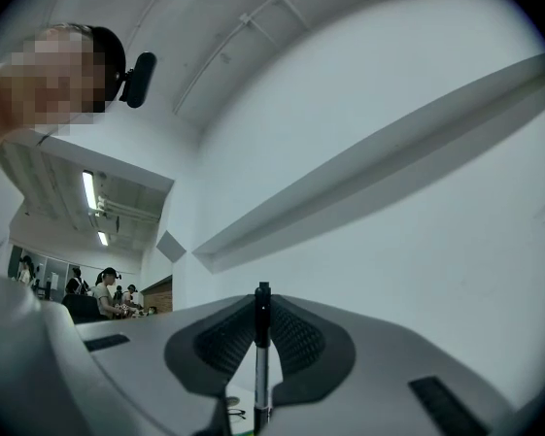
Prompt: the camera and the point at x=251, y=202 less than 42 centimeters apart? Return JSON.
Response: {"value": false}

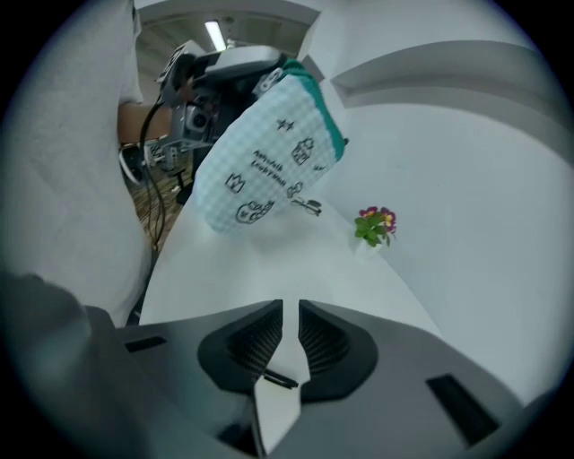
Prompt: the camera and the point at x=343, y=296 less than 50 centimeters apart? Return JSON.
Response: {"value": true}

